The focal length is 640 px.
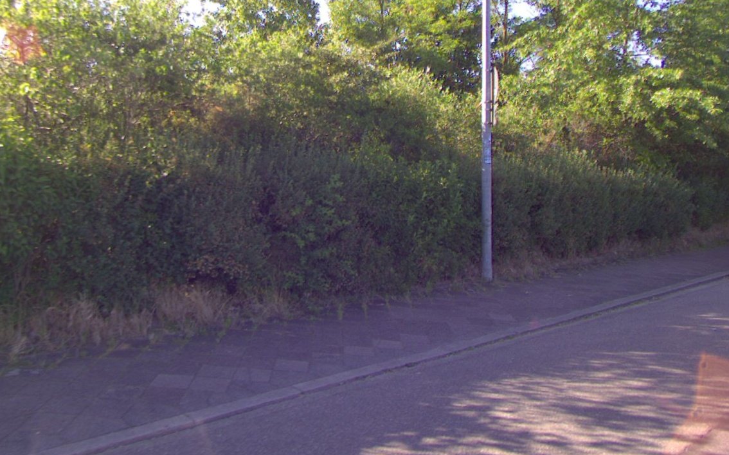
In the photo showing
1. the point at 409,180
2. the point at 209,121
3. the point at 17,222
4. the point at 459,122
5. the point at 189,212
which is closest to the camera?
the point at 17,222

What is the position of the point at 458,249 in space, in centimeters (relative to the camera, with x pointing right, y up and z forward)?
(137, -31, 987)

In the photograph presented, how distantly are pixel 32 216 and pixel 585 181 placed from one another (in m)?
10.6

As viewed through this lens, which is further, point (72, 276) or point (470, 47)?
point (470, 47)

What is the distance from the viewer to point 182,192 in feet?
21.2

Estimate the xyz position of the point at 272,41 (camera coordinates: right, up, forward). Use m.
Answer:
(-1.33, 2.60, 9.06)

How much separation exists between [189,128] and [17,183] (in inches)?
119

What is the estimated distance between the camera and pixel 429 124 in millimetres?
11177

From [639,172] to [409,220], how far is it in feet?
28.6

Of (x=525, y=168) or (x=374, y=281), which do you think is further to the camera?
(x=525, y=168)

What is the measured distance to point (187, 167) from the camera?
647cm

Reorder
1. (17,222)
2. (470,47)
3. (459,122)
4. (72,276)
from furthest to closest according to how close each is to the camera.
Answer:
1. (470,47)
2. (459,122)
3. (72,276)
4. (17,222)

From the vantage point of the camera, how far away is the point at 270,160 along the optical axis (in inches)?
298

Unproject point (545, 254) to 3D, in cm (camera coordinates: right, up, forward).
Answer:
(324, -46, 1223)

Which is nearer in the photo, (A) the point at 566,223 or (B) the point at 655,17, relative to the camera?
(A) the point at 566,223

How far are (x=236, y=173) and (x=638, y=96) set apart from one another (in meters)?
12.0

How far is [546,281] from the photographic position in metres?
10.5

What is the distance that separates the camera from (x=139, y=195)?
6194 millimetres

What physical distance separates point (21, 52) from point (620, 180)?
40.0ft

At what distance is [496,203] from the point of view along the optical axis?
1086cm

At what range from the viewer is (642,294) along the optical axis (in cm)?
995

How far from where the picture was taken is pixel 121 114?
24.1 feet

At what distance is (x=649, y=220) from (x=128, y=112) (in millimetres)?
12492
